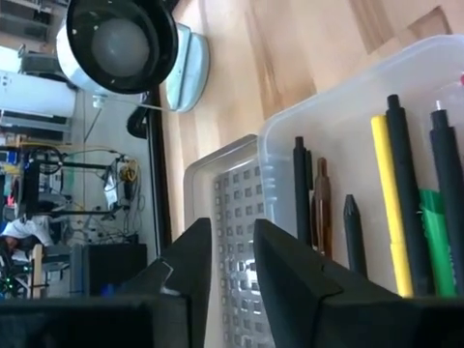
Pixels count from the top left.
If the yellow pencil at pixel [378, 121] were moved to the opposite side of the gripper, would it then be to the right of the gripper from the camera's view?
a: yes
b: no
b
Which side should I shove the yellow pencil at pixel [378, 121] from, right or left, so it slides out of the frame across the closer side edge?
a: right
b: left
b
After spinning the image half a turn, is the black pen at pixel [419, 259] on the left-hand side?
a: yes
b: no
a
